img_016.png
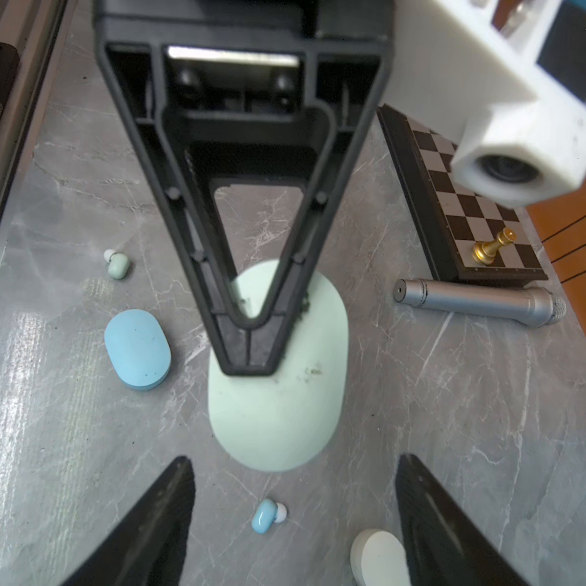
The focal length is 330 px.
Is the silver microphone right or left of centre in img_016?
right
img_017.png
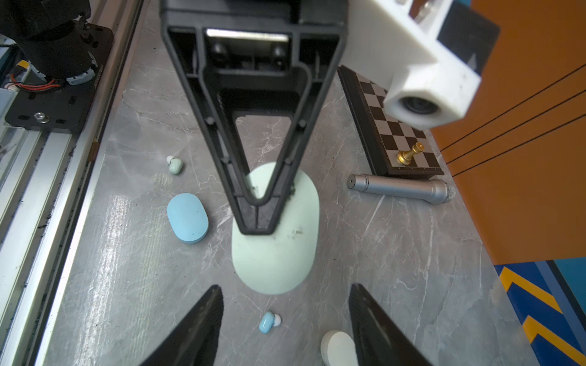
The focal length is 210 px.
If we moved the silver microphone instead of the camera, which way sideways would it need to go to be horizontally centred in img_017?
left
